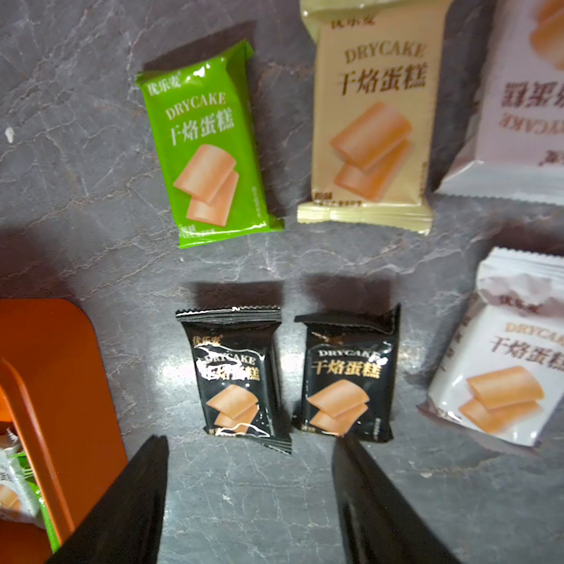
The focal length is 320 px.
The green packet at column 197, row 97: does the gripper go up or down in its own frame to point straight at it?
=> up
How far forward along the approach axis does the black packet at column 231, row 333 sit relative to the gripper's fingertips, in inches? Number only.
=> 2.8
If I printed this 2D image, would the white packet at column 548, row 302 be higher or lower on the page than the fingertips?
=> higher
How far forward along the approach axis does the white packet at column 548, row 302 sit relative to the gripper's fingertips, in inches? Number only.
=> 2.0
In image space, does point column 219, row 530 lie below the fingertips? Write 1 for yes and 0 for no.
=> 1
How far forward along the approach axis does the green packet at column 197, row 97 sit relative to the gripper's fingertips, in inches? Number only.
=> 3.4
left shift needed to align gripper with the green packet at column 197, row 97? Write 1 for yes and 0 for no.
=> 1
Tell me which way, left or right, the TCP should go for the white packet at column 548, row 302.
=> right
